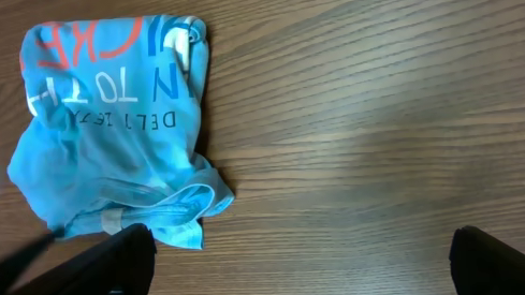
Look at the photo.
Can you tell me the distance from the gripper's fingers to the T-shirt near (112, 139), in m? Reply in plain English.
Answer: 0.305 meters.
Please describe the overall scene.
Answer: A bright blue piece of clothing with white, dark and reddish printed lettering lies loosely folded on the left side of a brown wood-grain surface. The rest of the surface is bare. Dark, rounded parts of the gripper appear along the bottom edge of the view.
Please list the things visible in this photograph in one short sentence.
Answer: A folded blue printed garment, a wooden surface and dark parts of the gripper are visible.
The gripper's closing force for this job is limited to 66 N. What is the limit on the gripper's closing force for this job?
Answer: The closing force is limited to 66 N.
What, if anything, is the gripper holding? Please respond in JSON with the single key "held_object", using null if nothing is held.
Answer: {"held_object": null}
